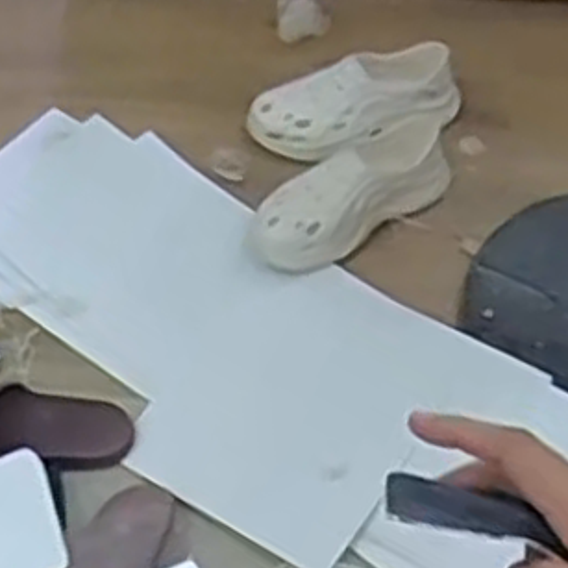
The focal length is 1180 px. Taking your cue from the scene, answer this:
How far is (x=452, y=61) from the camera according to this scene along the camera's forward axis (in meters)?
1.66

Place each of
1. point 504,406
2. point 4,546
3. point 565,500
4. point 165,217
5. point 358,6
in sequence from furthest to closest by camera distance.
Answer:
point 358,6
point 165,217
point 504,406
point 4,546
point 565,500

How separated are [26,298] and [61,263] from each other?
0.06 m

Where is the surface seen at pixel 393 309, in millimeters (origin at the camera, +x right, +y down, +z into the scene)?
(123, 29, 1368)

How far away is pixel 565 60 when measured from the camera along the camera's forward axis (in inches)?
64.88

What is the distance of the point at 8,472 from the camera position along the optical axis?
1162 millimetres

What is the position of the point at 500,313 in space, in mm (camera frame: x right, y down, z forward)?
(239, 32, 1349)

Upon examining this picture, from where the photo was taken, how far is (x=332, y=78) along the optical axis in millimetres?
1512

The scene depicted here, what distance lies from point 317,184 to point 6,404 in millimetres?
447

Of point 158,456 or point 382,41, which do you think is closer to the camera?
point 158,456

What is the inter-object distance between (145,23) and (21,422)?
732 millimetres

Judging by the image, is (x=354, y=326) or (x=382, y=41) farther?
(x=382, y=41)

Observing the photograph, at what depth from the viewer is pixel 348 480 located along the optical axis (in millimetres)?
1223

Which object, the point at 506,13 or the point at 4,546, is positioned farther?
the point at 506,13

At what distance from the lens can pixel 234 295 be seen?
138.3 centimetres

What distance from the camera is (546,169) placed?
5.057ft

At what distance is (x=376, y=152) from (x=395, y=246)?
0.379 feet

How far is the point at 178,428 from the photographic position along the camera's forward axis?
1261 millimetres

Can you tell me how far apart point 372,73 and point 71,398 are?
0.58 m

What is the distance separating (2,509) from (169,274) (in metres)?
0.37

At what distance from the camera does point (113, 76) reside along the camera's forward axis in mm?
1650

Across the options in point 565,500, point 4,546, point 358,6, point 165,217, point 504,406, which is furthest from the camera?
point 358,6

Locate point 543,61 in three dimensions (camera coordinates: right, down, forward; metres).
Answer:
(0.350, -0.302, 1.633)
